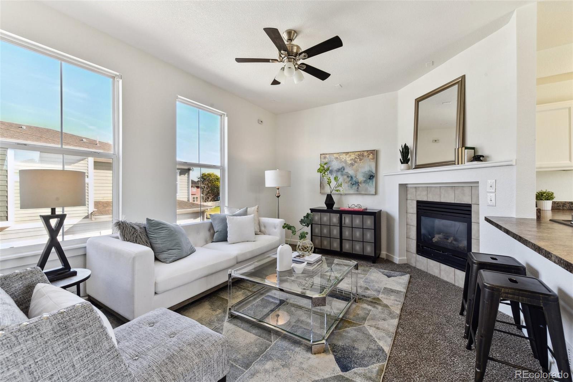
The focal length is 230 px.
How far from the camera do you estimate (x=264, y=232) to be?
11.9 ft

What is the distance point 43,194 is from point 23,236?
0.82 meters

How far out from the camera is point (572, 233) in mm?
1419

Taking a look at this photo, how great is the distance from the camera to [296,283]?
1983mm

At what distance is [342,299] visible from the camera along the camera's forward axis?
7.73ft

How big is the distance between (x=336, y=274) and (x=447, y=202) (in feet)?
6.29

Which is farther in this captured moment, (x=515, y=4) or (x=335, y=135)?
(x=335, y=135)

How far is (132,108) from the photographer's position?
2631 mm

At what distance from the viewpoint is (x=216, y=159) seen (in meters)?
3.82

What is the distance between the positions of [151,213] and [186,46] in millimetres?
1973

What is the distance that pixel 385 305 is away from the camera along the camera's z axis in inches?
90.7

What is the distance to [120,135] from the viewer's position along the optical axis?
256 centimetres

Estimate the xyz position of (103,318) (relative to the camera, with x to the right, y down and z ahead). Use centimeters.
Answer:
(-71, 50, 90)

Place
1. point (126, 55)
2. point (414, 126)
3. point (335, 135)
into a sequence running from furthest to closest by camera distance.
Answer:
point (335, 135) > point (414, 126) > point (126, 55)

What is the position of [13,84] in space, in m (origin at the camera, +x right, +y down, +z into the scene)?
(-2.30, -0.90, 1.95)

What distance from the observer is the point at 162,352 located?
103 cm

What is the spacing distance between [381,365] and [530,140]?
2329mm

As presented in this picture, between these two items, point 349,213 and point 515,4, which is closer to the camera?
point 515,4

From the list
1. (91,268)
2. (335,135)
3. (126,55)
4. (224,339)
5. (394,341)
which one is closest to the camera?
(224,339)

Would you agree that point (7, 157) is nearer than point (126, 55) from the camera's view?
Yes

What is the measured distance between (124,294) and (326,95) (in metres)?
3.82

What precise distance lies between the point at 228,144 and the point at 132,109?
1.52 meters

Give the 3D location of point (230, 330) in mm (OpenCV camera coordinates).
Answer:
(-466, 1152, 1910)
